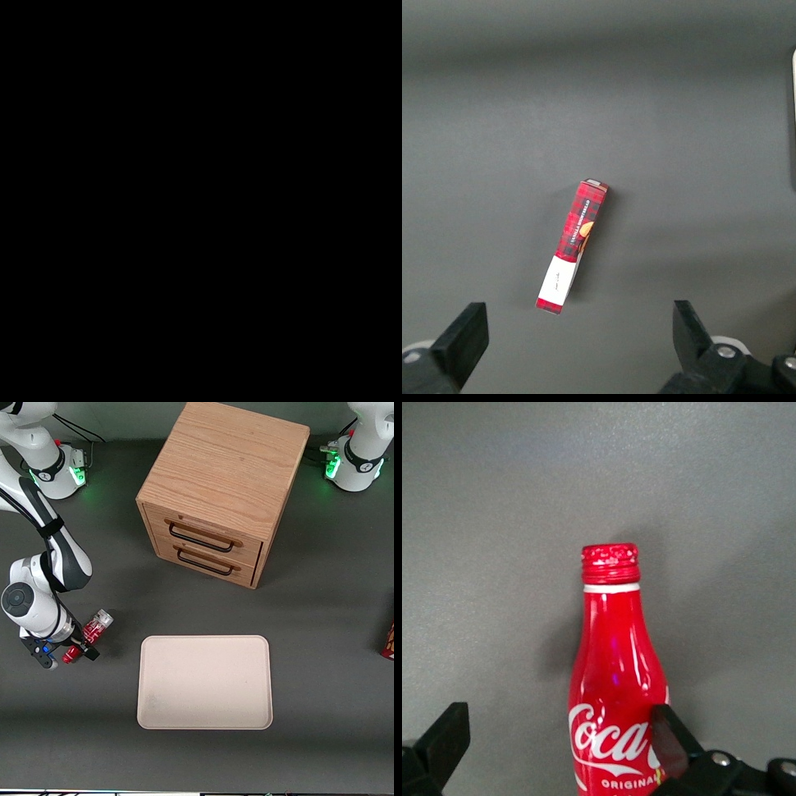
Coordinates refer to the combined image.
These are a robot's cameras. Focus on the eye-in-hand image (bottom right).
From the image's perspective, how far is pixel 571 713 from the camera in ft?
0.52

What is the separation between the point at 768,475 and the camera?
0.573ft

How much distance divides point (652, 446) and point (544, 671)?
142 mm

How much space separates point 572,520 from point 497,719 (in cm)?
13.0

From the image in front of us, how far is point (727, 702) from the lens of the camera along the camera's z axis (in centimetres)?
19.0

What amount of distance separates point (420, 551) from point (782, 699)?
0.755ft

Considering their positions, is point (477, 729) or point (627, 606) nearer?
point (627, 606)

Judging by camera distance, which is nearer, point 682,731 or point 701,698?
point 682,731

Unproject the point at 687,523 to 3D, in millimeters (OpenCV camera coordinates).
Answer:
(48, -42, 178)

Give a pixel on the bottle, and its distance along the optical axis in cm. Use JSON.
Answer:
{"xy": [616, 681], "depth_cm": 14.4}

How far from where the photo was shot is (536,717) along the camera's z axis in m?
0.19

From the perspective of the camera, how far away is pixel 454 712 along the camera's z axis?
4.88 inches

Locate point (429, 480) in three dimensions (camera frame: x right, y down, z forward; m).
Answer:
(-0.098, -0.069, 0.176)

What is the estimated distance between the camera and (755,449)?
0.17 meters

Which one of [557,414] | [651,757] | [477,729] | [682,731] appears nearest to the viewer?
[682,731]

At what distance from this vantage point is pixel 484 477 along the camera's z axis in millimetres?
176

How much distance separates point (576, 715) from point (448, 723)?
2.32 inches

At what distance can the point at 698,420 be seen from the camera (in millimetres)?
172
